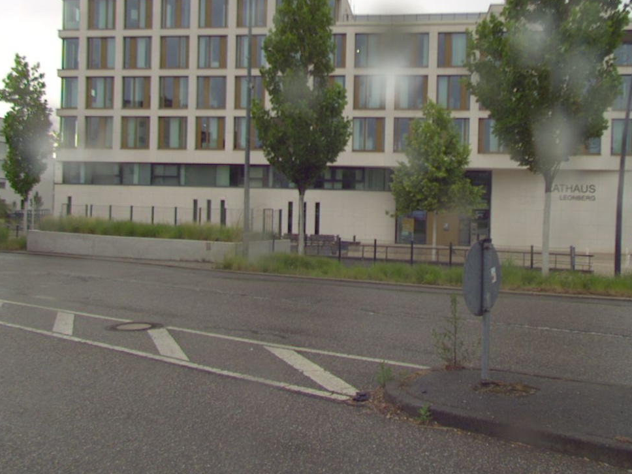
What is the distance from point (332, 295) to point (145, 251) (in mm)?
10113

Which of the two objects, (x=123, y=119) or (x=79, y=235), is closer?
(x=79, y=235)

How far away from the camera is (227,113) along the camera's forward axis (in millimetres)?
52734

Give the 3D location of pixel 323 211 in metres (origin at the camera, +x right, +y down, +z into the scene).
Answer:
(0.65, -2.06, 53.02)

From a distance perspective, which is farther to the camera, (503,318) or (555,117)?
(555,117)

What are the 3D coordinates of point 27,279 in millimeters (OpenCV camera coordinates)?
(-6882, 988, 15681)

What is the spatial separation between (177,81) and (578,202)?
33332 millimetres

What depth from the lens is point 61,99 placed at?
2179 inches

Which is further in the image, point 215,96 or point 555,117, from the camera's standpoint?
point 215,96

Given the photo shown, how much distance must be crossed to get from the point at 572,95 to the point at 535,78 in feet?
3.77

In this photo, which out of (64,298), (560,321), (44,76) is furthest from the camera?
(44,76)

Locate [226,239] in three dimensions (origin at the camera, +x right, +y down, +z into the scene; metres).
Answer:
(-2.72, 0.07, 19.88)

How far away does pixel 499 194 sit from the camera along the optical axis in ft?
169

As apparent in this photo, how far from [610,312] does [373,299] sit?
3.98 metres

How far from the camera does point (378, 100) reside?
168 ft

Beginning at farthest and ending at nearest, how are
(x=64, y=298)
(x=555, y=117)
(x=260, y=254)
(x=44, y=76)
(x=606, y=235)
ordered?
(x=606, y=235)
(x=44, y=76)
(x=260, y=254)
(x=555, y=117)
(x=64, y=298)

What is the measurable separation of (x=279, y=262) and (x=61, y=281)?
5.49 meters

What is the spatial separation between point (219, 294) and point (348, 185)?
151ft

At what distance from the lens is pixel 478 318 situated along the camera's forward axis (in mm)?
9589

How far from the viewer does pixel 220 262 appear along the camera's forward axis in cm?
1800

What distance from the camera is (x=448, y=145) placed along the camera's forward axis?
28682 mm

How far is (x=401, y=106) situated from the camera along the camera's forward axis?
51115 millimetres

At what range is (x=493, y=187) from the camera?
51.8m
